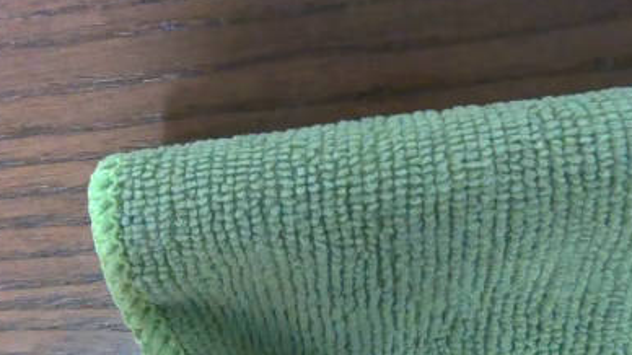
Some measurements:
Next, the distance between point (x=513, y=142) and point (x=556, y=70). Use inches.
About 1.0 in apart.

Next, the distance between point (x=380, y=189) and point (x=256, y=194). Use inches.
About 0.7 in apart.

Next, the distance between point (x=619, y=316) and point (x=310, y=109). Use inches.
About 2.4 in apart.

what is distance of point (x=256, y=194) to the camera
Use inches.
Depth: 2.9 in.

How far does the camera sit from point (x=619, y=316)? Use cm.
It's roughly 8.1 cm from the lens.

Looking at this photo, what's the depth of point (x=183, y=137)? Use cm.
I'd say 9.5 cm.

